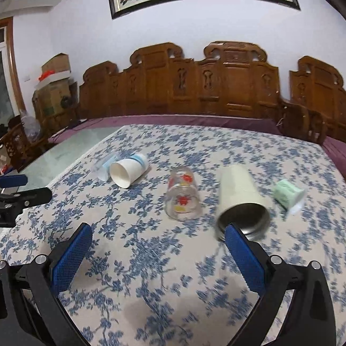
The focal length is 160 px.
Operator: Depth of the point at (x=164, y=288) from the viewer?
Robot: Roughly 19.3 centimetres
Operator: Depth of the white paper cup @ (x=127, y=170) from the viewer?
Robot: Roughly 36.0 centimetres
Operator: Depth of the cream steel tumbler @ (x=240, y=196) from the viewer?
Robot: Roughly 21.5 centimetres
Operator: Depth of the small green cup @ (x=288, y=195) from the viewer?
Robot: Roughly 26.2 centimetres
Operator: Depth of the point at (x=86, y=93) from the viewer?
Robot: Roughly 159.6 centimetres
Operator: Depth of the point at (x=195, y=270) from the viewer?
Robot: Roughly 21.4 centimetres
